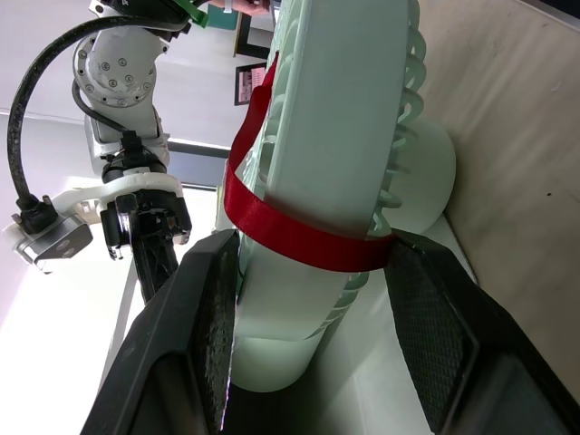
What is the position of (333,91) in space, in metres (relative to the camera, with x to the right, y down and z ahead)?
(0.009, -0.026, 0.075)

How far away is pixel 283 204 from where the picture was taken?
0.077 m

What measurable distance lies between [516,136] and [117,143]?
261 mm

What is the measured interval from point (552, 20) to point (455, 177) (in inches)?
2.24

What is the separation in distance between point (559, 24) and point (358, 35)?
0.073 m

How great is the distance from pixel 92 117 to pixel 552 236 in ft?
0.933

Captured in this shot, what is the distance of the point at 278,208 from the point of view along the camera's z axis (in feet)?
0.253

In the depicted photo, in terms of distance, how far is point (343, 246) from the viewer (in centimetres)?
7.8

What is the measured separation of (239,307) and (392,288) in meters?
0.041

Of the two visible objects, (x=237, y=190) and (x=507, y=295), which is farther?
(x=507, y=295)

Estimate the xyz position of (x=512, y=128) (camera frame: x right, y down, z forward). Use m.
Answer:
(0.072, -0.029, 0.114)

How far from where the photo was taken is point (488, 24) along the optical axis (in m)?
0.132

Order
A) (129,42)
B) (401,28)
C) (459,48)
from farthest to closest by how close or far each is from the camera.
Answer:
(129,42), (459,48), (401,28)

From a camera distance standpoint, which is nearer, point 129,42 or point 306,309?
point 306,309

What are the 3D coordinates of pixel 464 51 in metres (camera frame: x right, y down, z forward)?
(0.071, -0.067, 0.144)

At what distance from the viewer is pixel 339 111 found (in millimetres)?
75

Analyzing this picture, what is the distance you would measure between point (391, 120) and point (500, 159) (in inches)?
2.49

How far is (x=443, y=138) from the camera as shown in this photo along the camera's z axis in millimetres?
139

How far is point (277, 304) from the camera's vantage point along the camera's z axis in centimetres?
9.1

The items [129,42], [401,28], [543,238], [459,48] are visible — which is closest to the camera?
[401,28]

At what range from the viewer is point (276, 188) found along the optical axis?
0.251 feet

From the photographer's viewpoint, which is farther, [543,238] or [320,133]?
[543,238]

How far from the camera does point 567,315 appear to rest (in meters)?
0.086
